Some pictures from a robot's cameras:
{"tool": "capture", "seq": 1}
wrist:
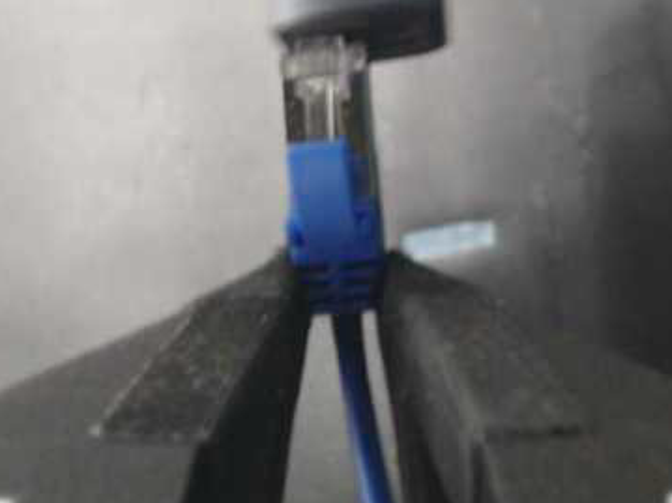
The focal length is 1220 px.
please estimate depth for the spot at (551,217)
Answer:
Approximately 23.3 cm.
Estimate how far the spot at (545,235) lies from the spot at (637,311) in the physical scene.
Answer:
Around 2.3 cm.
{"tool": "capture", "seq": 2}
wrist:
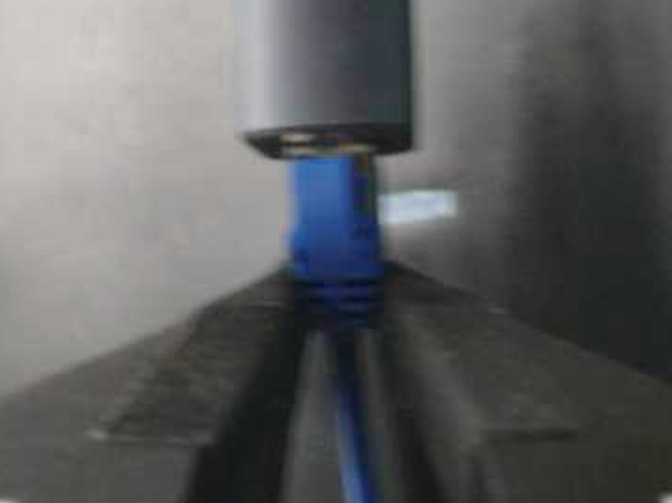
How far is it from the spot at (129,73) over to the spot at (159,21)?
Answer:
Around 1.3 cm, point to point.
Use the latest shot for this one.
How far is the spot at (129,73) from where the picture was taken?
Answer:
About 25.6 cm.
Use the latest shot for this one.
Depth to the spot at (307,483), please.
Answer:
It's roughly 21.4 cm from the lens.
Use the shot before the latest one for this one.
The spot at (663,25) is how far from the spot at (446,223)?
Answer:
~6.0 cm
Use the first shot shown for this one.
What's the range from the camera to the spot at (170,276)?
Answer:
Somewhere near 24.4 cm.
